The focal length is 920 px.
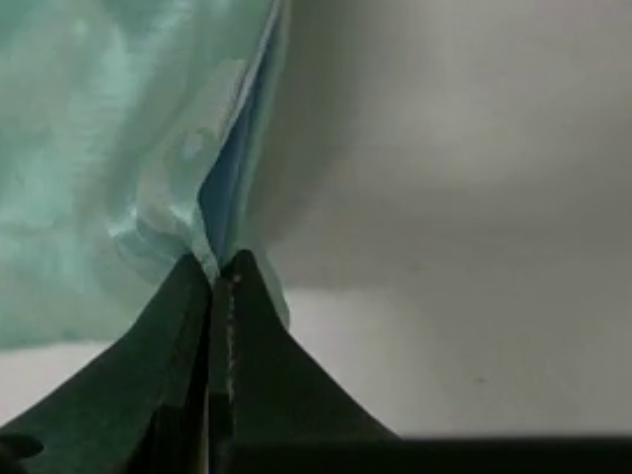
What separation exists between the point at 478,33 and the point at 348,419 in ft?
0.316

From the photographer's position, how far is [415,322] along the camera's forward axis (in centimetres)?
19.6

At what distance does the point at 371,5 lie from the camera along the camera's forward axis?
0.544 feet

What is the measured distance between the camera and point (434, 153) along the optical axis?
17.4 centimetres

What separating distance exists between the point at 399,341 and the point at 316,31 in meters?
0.069

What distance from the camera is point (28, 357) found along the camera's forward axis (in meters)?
0.270

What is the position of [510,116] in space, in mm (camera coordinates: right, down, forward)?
(34, -22, 164)

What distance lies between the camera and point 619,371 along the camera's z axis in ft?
0.590

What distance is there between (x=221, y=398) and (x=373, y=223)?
10.4 centimetres

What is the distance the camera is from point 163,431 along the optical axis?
8.0 cm

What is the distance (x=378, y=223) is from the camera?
0.188 m

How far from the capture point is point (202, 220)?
152 mm

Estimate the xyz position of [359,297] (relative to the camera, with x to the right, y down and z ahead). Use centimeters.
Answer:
(0.9, 1.3, 19.9)

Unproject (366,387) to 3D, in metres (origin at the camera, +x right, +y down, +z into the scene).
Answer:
(0.011, 0.034, 0.212)

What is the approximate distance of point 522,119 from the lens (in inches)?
6.45

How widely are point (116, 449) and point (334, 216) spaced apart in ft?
0.404
